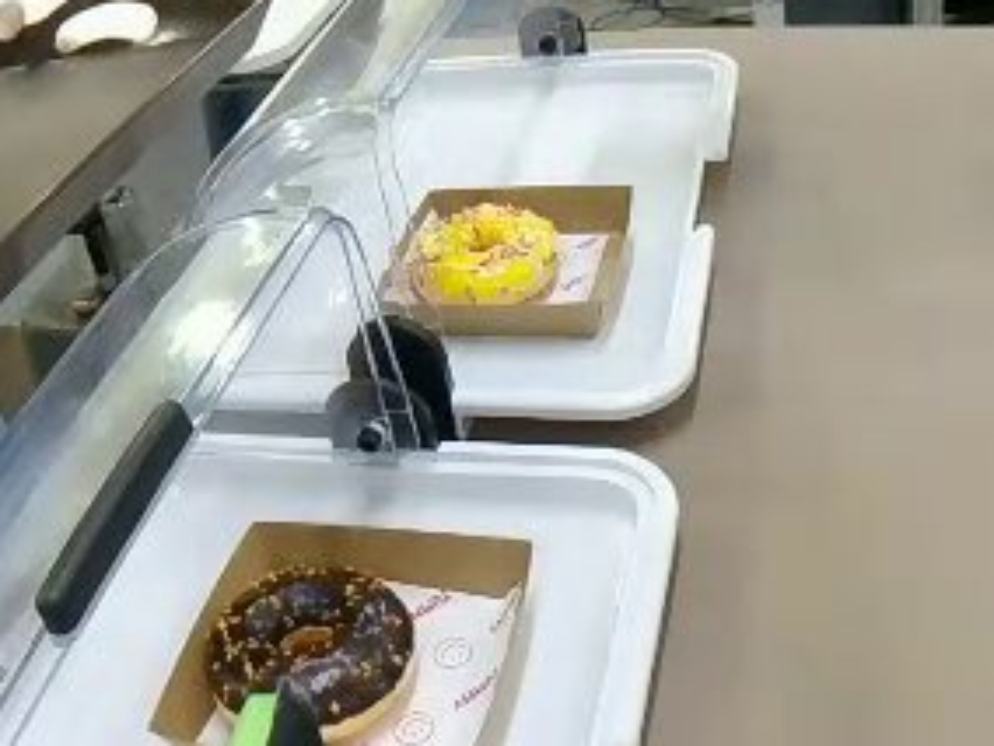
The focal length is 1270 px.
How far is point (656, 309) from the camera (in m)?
0.75
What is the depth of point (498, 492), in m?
0.62
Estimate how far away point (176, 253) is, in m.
0.54
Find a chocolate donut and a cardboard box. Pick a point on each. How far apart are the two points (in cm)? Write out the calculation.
Chocolate donut: pixel (323, 628), depth ≈ 54.3 cm
Cardboard box: pixel (579, 211), depth ≈ 83.3 cm
Gap in the image plane ≈ 23.8 cm
Depth gap = 83.3 - 54.3 = 29.0 cm
Total distance = √(gap in the image plane² + depth gap²) = √(23.8² + 29.0²) = 37.5 cm
